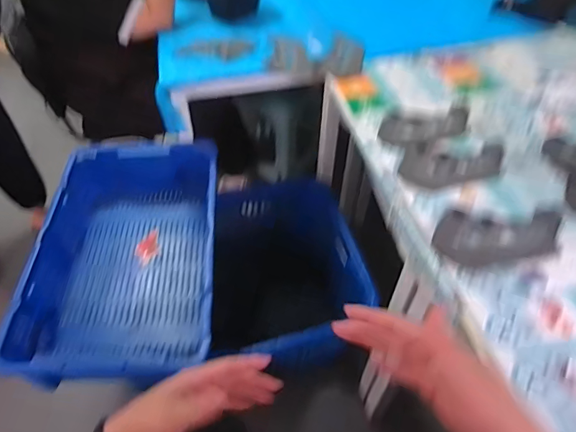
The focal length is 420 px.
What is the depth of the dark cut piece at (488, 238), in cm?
67.0
